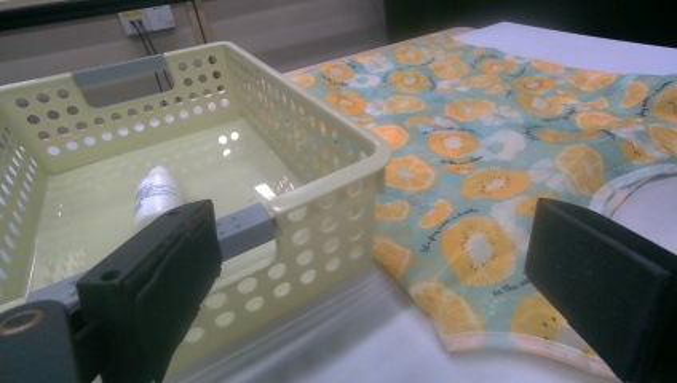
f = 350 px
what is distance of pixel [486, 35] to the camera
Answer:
~54.4 centimetres
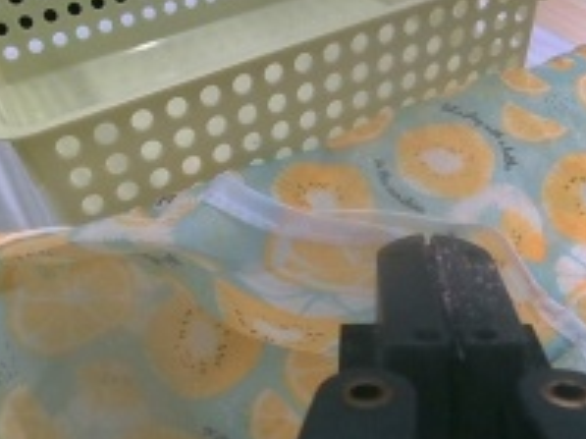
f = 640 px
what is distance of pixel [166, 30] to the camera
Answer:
~45.9 centimetres
